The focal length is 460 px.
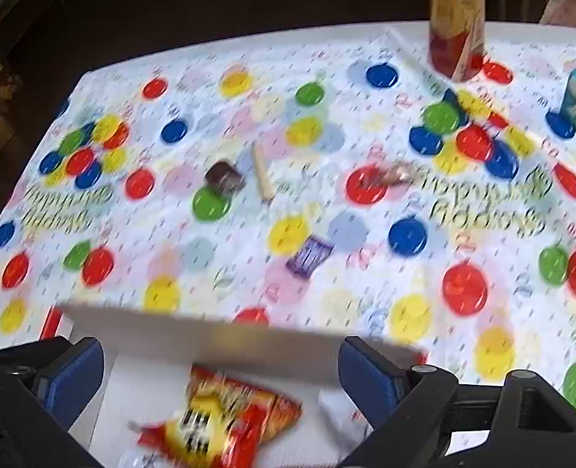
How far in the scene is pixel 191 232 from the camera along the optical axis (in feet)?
1.557

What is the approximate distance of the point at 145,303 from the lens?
1.432 ft

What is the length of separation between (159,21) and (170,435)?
2.327 m

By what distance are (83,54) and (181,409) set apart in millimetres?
2333

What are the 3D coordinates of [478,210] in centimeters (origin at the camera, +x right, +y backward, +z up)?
(19.0, -42.6, 2.3)

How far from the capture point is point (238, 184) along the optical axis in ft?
1.595

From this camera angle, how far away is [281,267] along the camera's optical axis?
1.419ft

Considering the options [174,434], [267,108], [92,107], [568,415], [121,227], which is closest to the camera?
[568,415]

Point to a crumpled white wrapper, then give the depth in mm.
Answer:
(340, 418), 308 mm

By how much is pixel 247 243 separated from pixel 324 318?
0.112 m

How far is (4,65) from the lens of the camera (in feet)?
6.616

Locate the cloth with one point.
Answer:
(532,348)

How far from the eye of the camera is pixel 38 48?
7.726ft

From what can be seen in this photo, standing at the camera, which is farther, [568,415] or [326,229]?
[326,229]

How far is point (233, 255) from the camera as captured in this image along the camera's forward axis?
17.69 inches

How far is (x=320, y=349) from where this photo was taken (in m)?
0.297

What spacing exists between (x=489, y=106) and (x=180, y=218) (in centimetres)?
37.5

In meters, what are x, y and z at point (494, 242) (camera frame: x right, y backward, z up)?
(0.196, -0.402, -0.008)

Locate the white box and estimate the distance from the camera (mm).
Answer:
(214,348), 338 mm

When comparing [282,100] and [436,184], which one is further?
[282,100]
